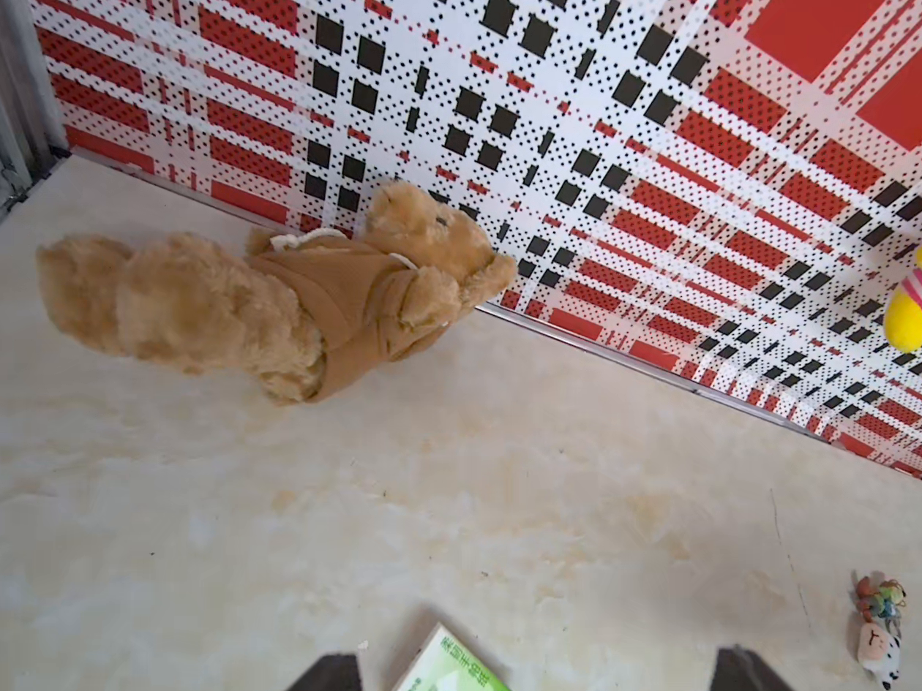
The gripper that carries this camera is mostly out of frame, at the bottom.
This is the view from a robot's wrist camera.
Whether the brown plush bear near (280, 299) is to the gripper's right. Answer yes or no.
no
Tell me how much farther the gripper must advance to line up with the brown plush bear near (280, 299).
~0.23 meters
